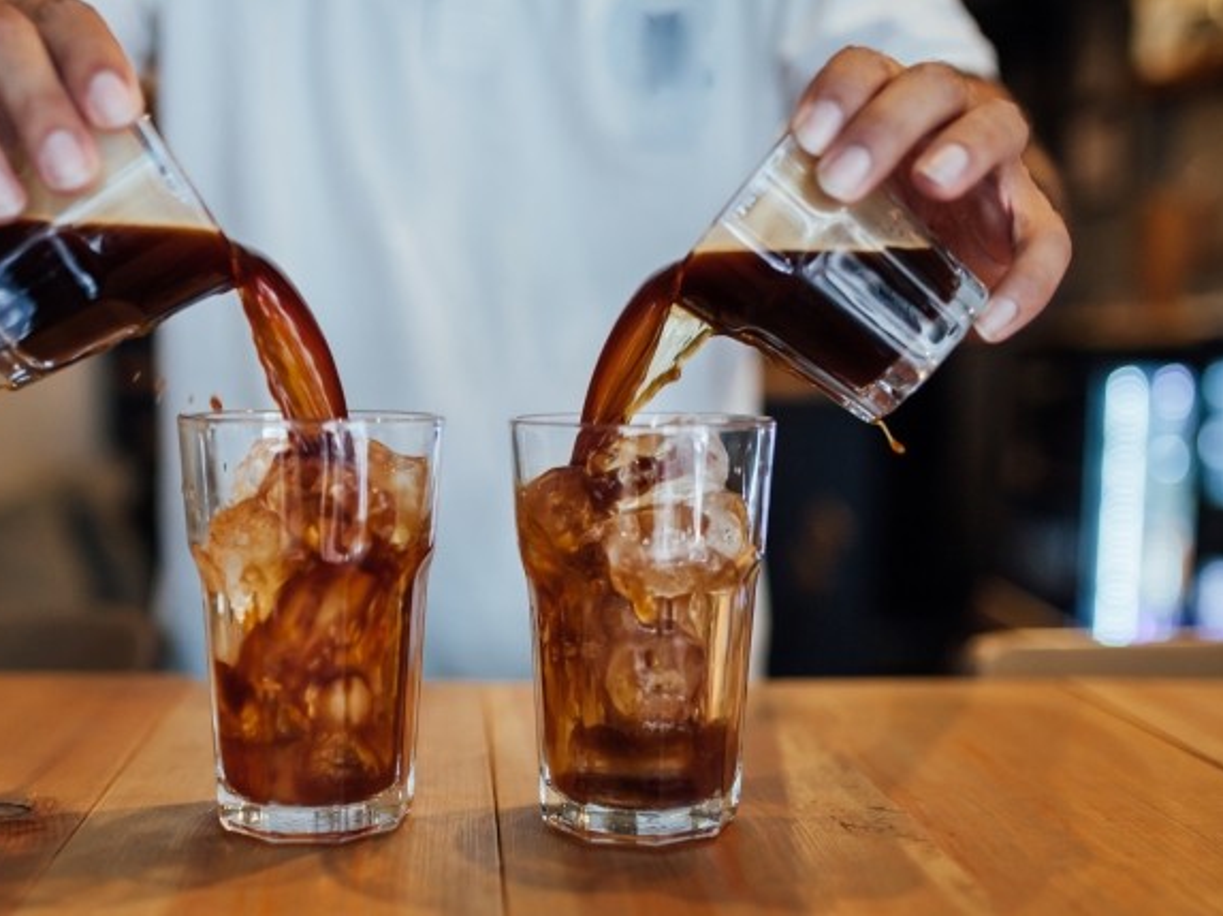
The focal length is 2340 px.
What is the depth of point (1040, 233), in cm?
85.2
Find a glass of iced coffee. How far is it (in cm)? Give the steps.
Location: (641, 616)
Opposite edges: (637, 842), (645, 415)
Apparent size = sqrt((645 - 637)**2 + (842 - 415)**2) = 427 px
Actual size ~ 13.9 cm
Distance from the camera = focal length * actual size / apparent size = 2340 * 13.9 / 427 = 76.2 cm
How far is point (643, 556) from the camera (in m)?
0.752
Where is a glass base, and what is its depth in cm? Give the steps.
Location: (637, 820)
Opposite edges: (541, 816), (733, 820)
Apparent size = sqrt((733 - 541)**2 + (820 - 816)**2) = 192 px
Actual size ~ 6.3 cm
Distance from the camera = focal length * actual size / apparent size = 2340 * 6.3 / 192 = 76.8 cm
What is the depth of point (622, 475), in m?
0.750
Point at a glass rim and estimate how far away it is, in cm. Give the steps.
Location: (652, 421)
Opposite edges: (509, 421), (775, 421)
Apparent size = 775 - 509 = 266 px
Actual size ~ 8.7 cm
Distance from the camera = focal length * actual size / apparent size = 2340 * 8.7 / 266 = 76.5 cm
